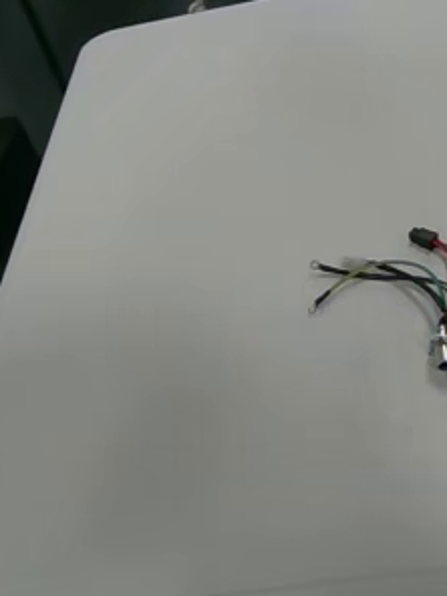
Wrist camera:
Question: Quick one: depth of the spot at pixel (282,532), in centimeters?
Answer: 54 cm from the camera.

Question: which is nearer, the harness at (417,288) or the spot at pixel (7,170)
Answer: The harness at (417,288) is in front.

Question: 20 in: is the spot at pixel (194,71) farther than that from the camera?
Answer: Yes.

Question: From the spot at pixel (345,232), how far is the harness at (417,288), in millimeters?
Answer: Approximately 105 mm.

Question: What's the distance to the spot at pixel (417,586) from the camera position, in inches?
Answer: 19 in or so.

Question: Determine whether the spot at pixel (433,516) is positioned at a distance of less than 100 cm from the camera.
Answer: Yes.

